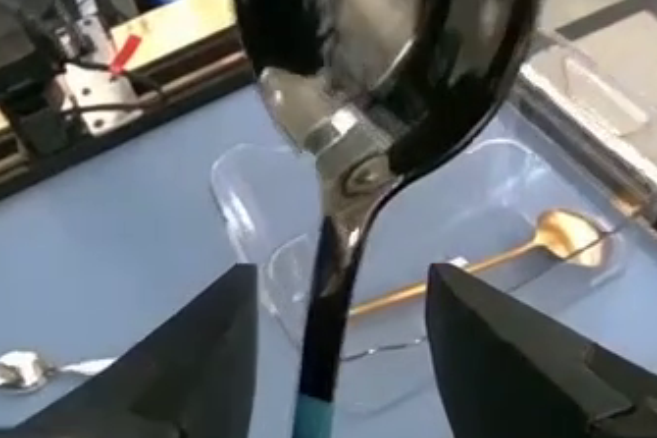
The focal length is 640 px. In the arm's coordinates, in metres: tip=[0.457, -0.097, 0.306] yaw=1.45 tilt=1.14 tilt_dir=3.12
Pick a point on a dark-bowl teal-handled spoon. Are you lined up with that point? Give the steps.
Dark-bowl teal-handled spoon: at (389, 18)
Where the gripper would land, going straight down: (357, 296)
Offset right in the picture ~ 0.012 m
Offset up in the picture ~ 0.012 m
Picture right, in the arm's axes = (cos(yaw), sin(yaw)) = (cos(1.45), sin(1.45)) = (0.121, 0.993)
Picture up, in the arm's axes = (-sin(yaw), cos(yaw)) = (-0.993, 0.121)
Move = offset right * picture right + offset up * picture up = 0.012 * (0.121, 0.993) + 0.012 * (-0.993, 0.121) = (-0.010, 0.013) m
Goal = tip + move = (0.457, -0.097) + (-0.010, 0.013) = (0.447, -0.084) m
Length of the move = sqrt((-0.010)**2 + 0.013**2) = 0.016 m
Lined up (within 0.02 m)? 0.016 < 0.02, so yes
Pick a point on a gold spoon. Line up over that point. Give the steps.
Gold spoon: at (571, 238)
Where the gripper would land, going straight down: (357, 296)
Offset right in the picture ~ 0.121 m
Offset up in the picture ~ 0.214 m
Picture right, in the arm's axes = (cos(yaw), sin(yaw)) = (cos(1.45), sin(1.45)) = (0.121, 0.993)
Picture up, in the arm's axes = (-sin(yaw), cos(yaw)) = (-0.993, 0.121)
Move = offset right * picture right + offset up * picture up = 0.121 * (0.121, 0.993) + 0.214 * (-0.993, 0.121) = (-0.198, 0.146) m
Goal = tip + move = (0.457, -0.097) + (-0.198, 0.146) = (0.259, 0.049) m
Length of the move = sqrt((-0.198)**2 + 0.146**2) = 0.246 m
Lined up before the move (within 0.02 m)? 0.246 >= 0.02, so no
